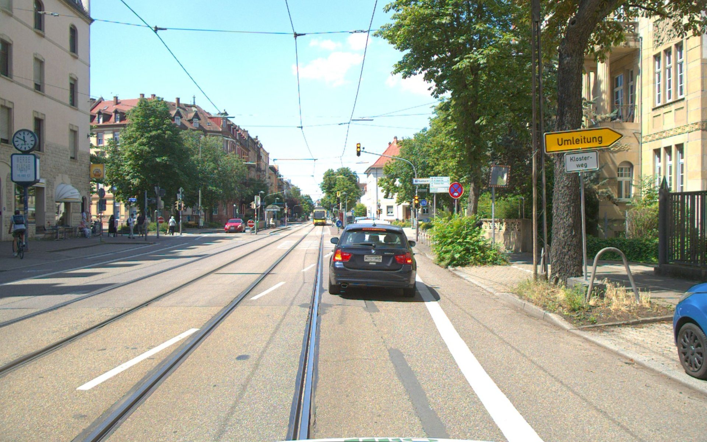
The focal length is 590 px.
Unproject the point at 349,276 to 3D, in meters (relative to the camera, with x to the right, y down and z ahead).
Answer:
(-0.18, 1.06, 11.27)

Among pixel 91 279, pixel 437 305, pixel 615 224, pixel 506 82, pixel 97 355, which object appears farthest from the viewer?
pixel 615 224

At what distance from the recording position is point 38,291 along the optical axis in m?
12.9

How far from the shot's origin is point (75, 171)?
1627 inches

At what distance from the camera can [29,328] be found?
335 inches

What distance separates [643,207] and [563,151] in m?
16.4

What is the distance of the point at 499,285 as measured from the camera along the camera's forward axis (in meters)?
14.4

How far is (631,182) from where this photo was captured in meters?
27.9

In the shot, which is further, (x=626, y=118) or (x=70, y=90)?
(x=70, y=90)

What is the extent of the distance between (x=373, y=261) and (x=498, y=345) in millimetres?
4096

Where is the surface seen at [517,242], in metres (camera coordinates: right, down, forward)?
(7.18, 1.10, 26.92)

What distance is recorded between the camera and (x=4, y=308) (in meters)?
10.4

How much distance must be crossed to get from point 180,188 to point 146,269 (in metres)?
46.6

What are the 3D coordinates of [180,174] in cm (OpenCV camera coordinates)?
(-1861, -424, 6194)

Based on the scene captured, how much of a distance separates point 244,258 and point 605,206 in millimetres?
16618

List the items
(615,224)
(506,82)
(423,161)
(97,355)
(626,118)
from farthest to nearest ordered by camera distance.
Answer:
(423,161) > (626,118) > (615,224) > (506,82) > (97,355)

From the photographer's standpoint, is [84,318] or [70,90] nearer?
[84,318]

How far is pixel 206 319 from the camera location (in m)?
9.05

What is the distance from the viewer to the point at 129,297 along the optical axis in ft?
38.3

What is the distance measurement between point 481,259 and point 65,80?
3255cm

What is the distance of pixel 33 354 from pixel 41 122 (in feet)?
114

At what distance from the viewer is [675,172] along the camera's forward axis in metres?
25.1

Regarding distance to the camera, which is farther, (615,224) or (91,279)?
(615,224)
